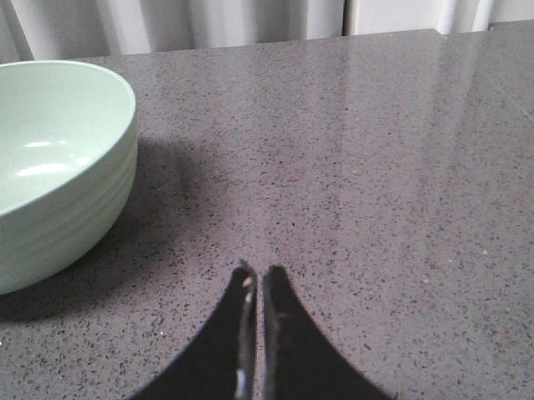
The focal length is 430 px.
How far away from the viewer does the bowl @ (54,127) sit? Roughly is fine. ~0.36m.
Is the gripper currently to the right of the bowl, so that it must move left? Yes.
